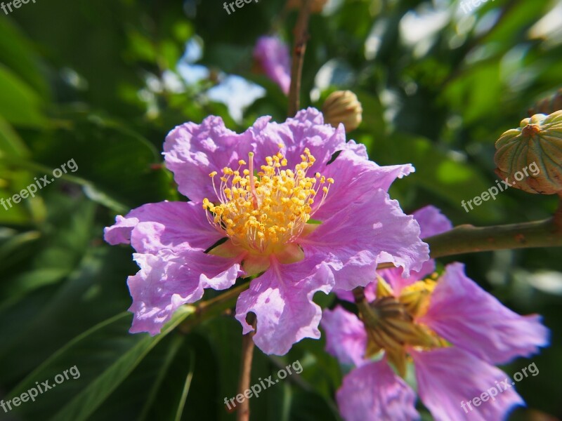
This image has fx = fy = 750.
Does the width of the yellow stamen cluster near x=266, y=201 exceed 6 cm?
No.

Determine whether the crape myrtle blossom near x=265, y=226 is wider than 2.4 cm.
Yes.

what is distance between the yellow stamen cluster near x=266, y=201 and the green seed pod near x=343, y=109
2.6 cm.

